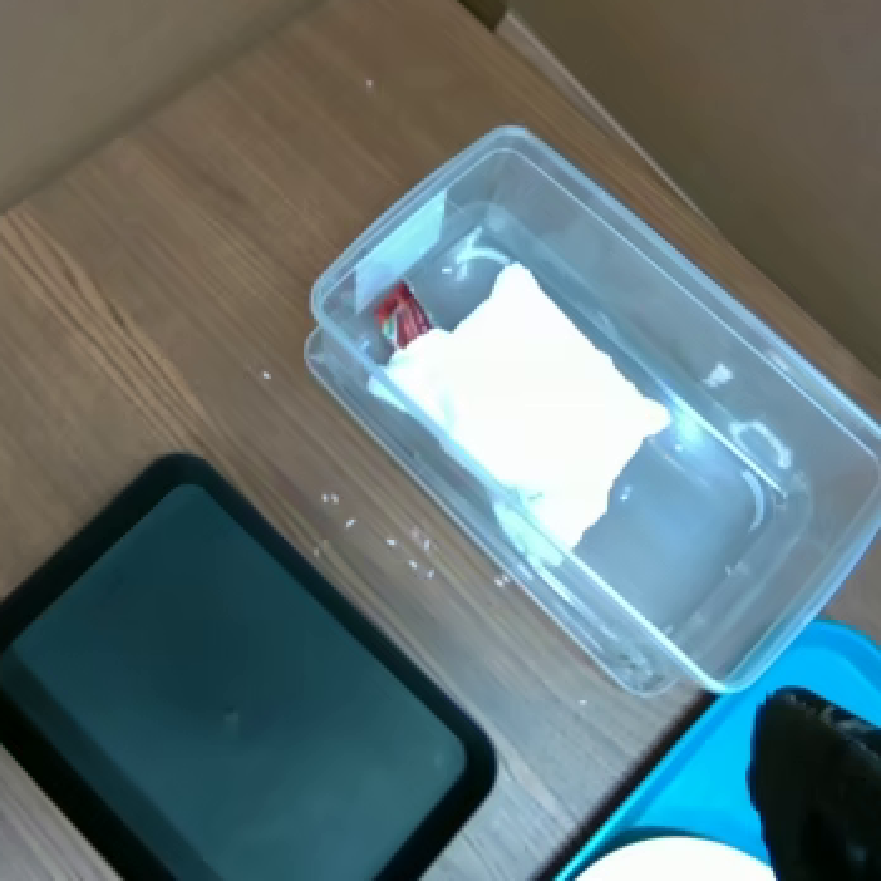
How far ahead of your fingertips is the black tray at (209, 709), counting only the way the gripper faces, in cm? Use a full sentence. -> The gripper's remaining advance to be level with the black tray at (209, 709) is 29.0 cm.
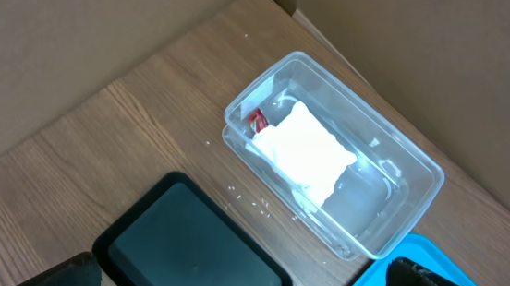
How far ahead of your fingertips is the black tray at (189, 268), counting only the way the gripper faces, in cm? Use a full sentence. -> The gripper's remaining advance to be level with the black tray at (189, 268) is 28.8 cm.
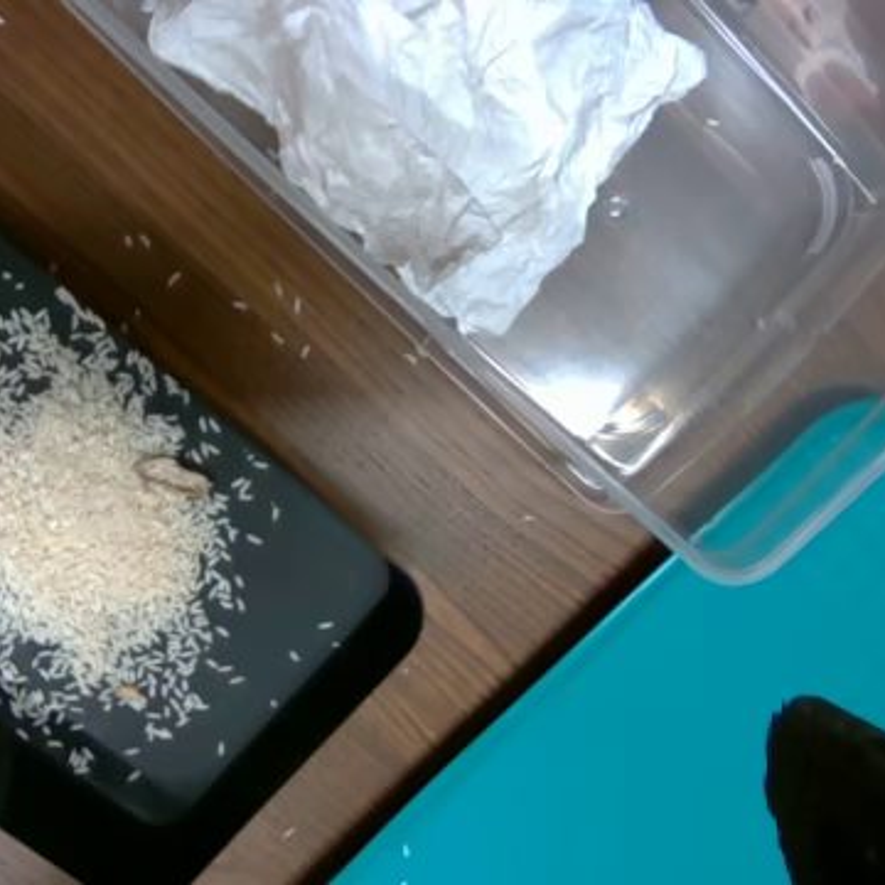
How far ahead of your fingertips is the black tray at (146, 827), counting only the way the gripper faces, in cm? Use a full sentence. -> The gripper's remaining advance to be level with the black tray at (146, 827) is 18.0 cm.
